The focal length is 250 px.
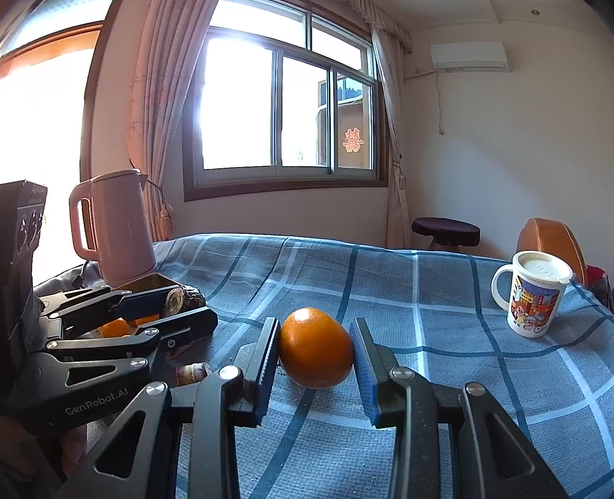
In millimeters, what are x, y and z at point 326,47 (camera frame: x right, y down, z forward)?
(152, -1727, 1611)

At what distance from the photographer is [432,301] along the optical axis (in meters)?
0.328

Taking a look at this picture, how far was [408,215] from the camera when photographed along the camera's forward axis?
242.9cm

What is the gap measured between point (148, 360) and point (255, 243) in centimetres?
38.8

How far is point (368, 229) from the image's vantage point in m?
2.209

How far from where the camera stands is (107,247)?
38.5 cm

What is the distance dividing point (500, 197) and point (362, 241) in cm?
138.2

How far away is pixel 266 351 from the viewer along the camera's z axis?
0.091 metres

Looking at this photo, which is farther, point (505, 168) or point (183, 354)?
point (505, 168)

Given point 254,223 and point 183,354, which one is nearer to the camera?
point 183,354

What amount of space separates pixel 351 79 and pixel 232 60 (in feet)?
3.728

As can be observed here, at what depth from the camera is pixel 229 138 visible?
130.5cm

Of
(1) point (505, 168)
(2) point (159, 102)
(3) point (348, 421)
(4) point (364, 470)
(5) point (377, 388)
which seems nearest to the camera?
(5) point (377, 388)

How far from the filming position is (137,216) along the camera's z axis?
42.2 centimetres

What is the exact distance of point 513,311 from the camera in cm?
24.5

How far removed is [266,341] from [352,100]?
2318 mm

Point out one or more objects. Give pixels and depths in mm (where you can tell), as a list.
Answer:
- dark fruit (183, 302): 145 mm
- stool (446, 229): 1707 mm
- orange (316, 347): 97 mm
- lidded cartoon mug (533, 298)
- pink kettle (118, 227): 391 mm

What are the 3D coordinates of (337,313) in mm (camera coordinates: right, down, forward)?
(41, 85, 325)
